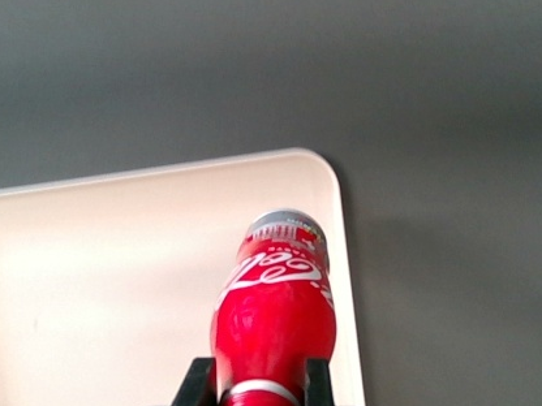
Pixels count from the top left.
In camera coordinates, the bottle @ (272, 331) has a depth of 0.16 meters.
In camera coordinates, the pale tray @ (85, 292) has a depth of 0.45 meters.
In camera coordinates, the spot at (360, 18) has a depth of 0.39 meters.
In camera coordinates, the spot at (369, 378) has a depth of 0.40 meters.
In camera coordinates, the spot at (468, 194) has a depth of 0.38 meters.
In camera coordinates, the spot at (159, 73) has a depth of 0.43 meters.
